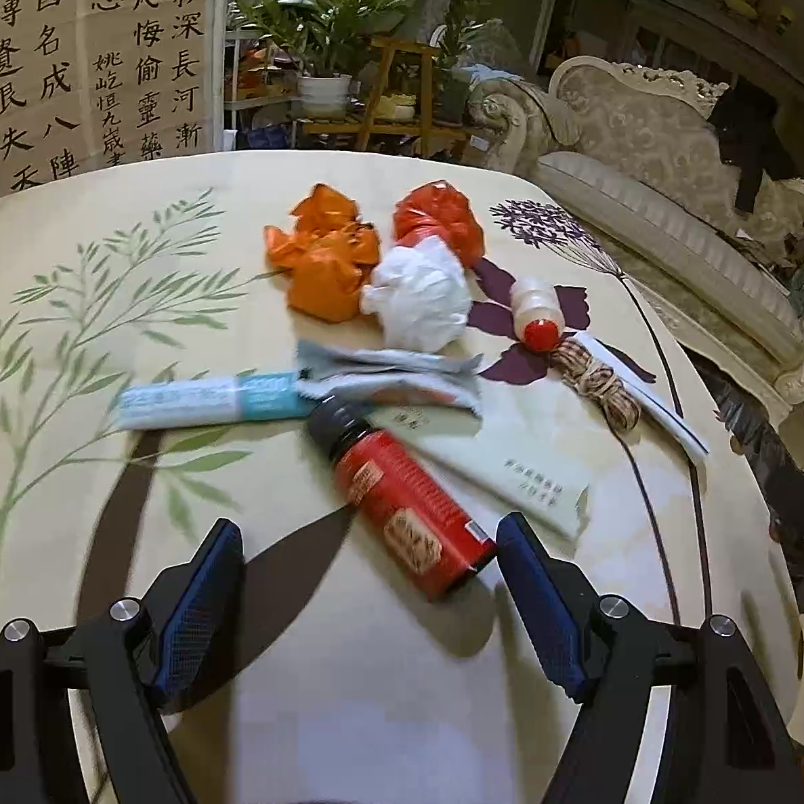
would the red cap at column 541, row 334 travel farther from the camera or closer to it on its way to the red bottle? closer
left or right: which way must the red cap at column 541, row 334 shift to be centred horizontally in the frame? left
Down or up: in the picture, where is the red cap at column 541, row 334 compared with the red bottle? up
